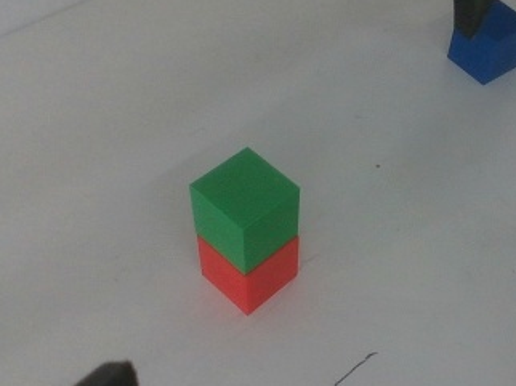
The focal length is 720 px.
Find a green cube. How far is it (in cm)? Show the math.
Position in the image: (244, 197)
Opposite edges: (216, 169), (277, 249)
Span in pixels = √((277 − 216)² + (249 − 169)²) = 101 px
Actual span ≈ 6.8 cm
Depth = focal length × actual span / span in pixels = 720 × 6.8 / 101 = 48.5 cm
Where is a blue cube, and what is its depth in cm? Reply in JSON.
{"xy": [486, 53], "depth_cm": 66.7}
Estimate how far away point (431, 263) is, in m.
0.561
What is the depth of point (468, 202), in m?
0.598
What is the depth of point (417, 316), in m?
0.532
